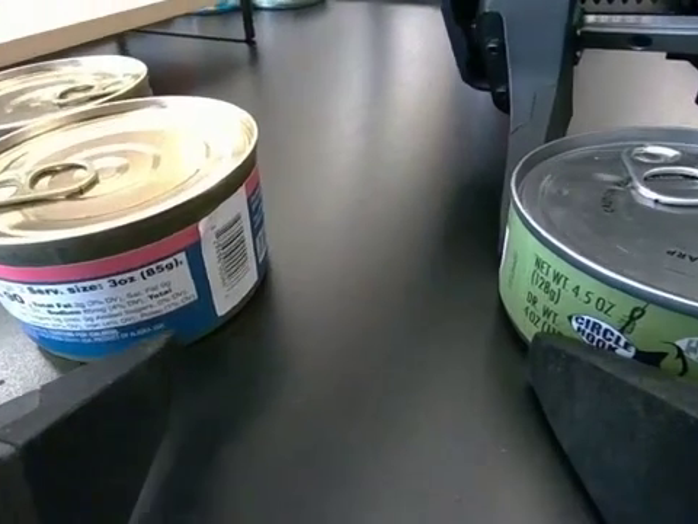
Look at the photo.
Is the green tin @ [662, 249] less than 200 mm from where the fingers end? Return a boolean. True
